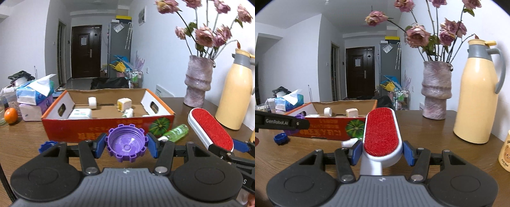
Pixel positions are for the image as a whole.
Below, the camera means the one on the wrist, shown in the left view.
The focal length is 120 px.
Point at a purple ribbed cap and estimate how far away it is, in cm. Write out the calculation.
Pixel: (126, 144)
Edges: (106, 143), (147, 143)
Size in the image = 147 - 106 = 41 px
Actual size: about 4.9 cm
Distance from the camera = focal length * actual size / size in the image = 120 * 4.9 / 41 = 14.3 cm
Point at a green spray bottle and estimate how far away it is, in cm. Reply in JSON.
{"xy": [177, 133], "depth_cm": 27.9}
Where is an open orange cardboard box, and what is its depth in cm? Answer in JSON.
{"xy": [97, 126], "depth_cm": 25.4}
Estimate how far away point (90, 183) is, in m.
0.047
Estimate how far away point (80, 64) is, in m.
4.180
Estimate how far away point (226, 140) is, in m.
0.152
